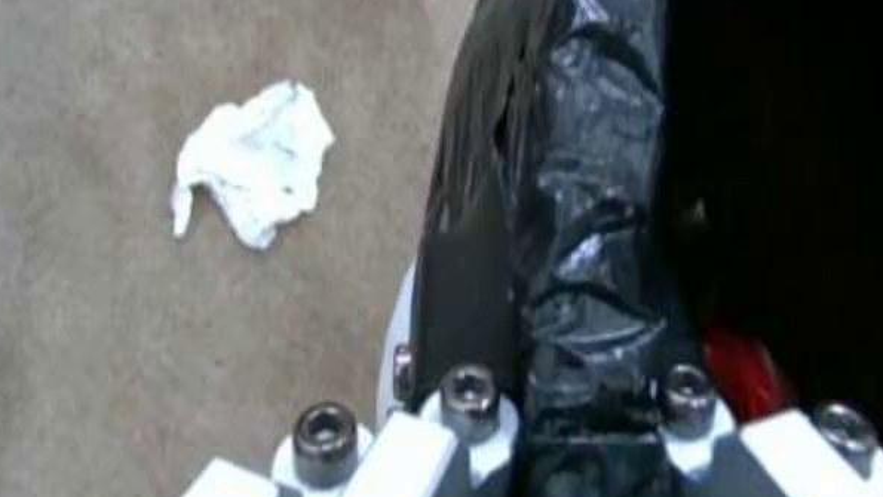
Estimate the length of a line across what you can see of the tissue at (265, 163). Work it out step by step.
Real size ≈ 10.2 cm
Endpoints: (180, 150), (321, 173)
Size in pixels = √((321 − 180)² + (173 − 150)²) = 143 px
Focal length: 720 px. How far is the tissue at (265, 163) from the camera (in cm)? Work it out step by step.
Depth = focal length × real size / size in pixels = 720 × 10.2 / 143 = 51.4 cm
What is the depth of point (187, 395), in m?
0.48
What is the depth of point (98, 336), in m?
0.47
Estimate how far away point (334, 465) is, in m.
0.09
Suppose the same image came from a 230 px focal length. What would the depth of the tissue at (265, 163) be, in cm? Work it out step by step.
Depth = focal length × real size / size in pixels = 230 × 10.2 / 143 = 16.4 cm
